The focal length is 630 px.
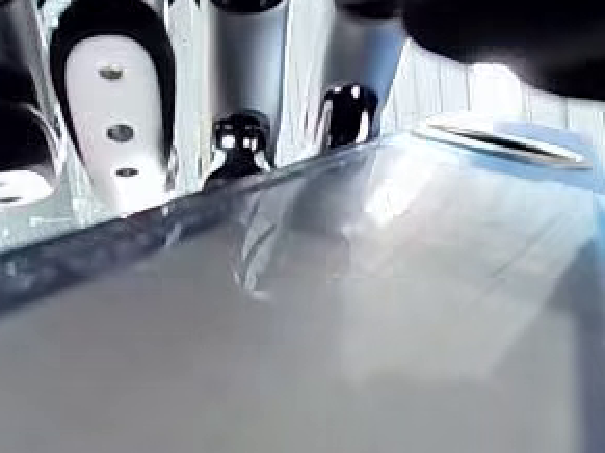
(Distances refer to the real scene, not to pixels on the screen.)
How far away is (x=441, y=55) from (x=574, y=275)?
3.16 inches

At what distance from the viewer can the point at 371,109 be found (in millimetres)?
125

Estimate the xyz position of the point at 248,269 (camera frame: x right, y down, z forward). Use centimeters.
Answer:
(-0.9, 0.7, 9.7)

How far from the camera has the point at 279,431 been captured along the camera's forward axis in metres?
0.093

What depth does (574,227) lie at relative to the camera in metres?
0.137

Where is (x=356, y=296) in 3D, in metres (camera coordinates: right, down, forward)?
(0.011, 0.015, 0.138)

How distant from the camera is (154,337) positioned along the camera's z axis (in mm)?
78

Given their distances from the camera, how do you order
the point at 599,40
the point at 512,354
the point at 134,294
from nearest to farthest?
1. the point at 599,40
2. the point at 134,294
3. the point at 512,354

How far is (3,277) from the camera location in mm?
83

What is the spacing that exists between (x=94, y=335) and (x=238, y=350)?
0.019m

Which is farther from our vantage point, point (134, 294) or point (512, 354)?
point (512, 354)

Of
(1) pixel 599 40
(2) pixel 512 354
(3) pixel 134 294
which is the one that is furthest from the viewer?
(2) pixel 512 354

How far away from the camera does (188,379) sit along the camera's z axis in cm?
7.5

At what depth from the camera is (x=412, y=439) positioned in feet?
0.365

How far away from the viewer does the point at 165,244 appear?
0.337 ft

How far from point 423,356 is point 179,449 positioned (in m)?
0.071

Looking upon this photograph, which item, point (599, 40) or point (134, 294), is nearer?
point (599, 40)

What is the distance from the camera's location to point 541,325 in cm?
14.9

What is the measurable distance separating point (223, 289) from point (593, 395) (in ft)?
0.286

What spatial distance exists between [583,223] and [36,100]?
0.110 metres

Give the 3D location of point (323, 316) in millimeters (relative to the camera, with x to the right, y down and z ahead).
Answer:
(3, 14, 96)

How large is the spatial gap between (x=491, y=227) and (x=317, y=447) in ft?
0.193
